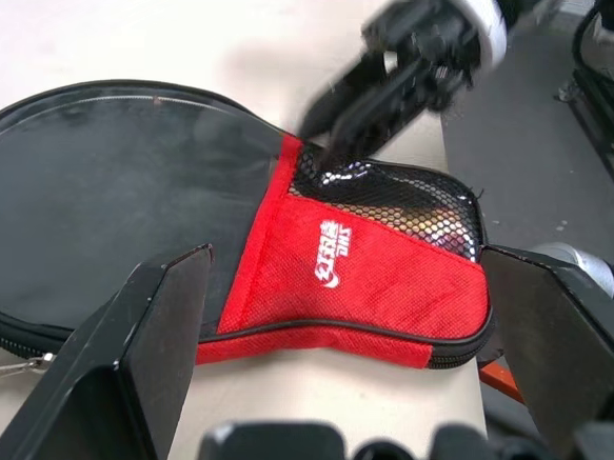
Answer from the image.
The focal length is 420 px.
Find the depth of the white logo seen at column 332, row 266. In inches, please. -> 8.2 inches or so.
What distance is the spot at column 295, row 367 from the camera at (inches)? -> The depth is 7.2 inches.
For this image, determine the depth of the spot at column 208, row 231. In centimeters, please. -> Roughly 21.9 centimeters.
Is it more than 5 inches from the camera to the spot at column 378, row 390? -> yes
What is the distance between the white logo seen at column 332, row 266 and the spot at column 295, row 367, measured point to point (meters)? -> The distance is about 0.053 meters.
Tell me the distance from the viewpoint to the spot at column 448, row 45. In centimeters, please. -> Roughly 19.8 centimeters from the viewpoint.
